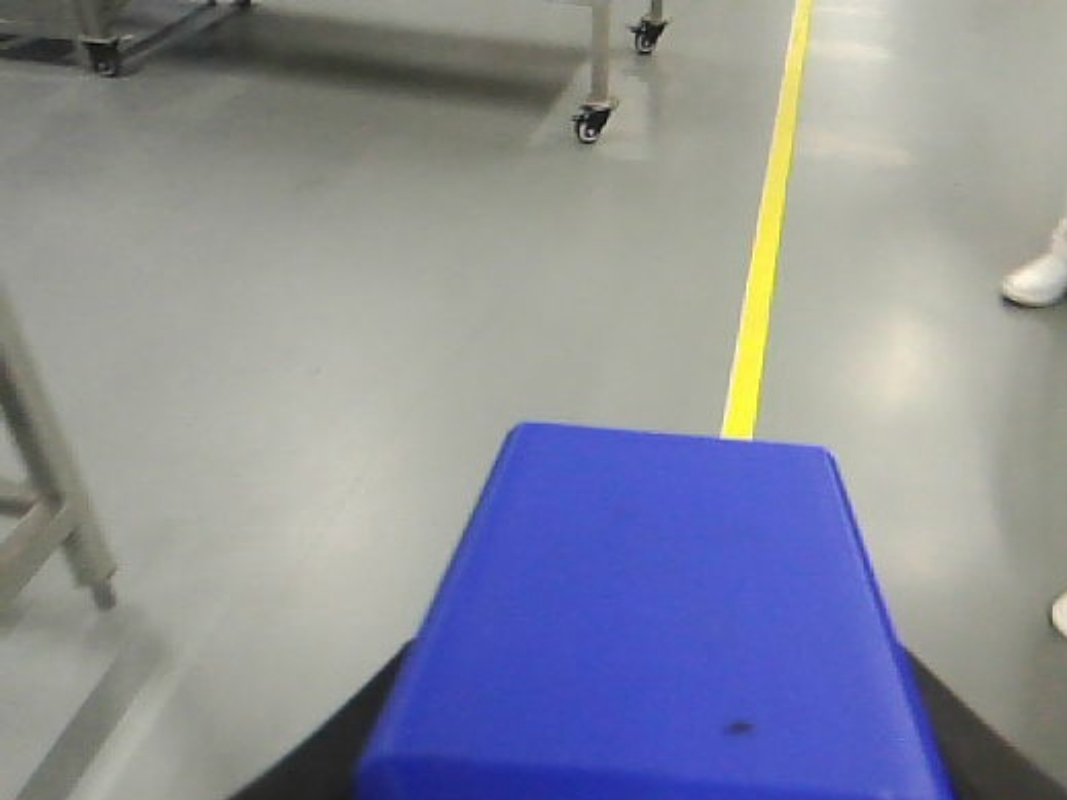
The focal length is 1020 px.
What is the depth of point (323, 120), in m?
2.69
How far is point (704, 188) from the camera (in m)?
2.50
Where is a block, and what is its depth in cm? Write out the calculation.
Location: (650, 766)
Edge pixels: (389, 705), (917, 705)
Span in pixels = 917 - 389 = 528 px
Real span ≈ 4.5 cm
Depth = focal length × real span / span in pixels = 1020 × 4.5 / 528 = 8.7 cm
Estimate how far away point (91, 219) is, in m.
2.21
